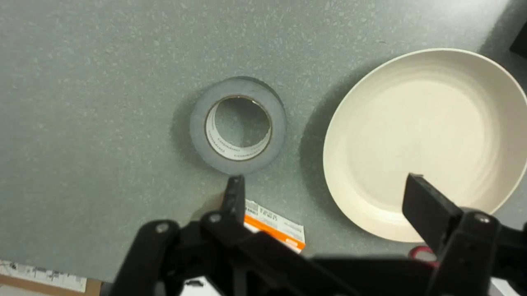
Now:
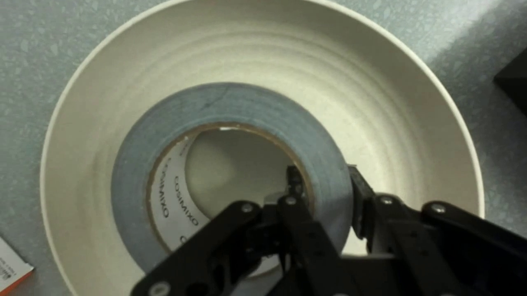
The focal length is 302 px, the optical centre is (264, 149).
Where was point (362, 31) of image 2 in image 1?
[453, 55]
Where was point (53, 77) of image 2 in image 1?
[295, 126]
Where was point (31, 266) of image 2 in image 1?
[302, 225]
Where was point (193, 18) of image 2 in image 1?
[374, 76]
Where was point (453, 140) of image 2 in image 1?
[507, 85]
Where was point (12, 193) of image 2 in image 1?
[284, 191]
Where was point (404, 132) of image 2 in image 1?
[481, 88]
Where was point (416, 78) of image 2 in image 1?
[483, 65]
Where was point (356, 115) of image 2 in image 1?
[454, 88]
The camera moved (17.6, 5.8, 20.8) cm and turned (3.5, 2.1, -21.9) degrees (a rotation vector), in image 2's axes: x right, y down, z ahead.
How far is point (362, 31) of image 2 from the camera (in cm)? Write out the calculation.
In image 1: (453, 55)
Lens distortion: small
Corrected for the turn = (453, 55) rotated by (-3.5, -2.1, 21.9) degrees = (454, 149)
Parallax in y = 149 - 31 = 118 px
Pixels from centre = 149 - 149 = 0 px
Depth = (focal length × move down - pixels from centre × move ahead) / parallax = (302 × 5.8 - 0 × 20.8) / 118 = (1751.6 - 0) / 118 = 1751.6 / 118 = 14.8 cm
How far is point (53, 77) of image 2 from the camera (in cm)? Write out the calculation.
In image 1: (295, 126)
Lens distortion: small
Corrected for the turn = (295, 126) rotated by (-3.5, -2.1, 21.9) degrees = (287, 155)
Parallax in x = 287 - 53 = 234 px
Pixels from centre = 287 - 264 = 23 px
Depth = (focal length × move right - pixels from centre × move ahead) / parallax = (302 × 17.6 - 23 × 20.8) / 234 = (5315.2 - 478.4) / 234 = 4836.8 / 234 = 20.7 cm
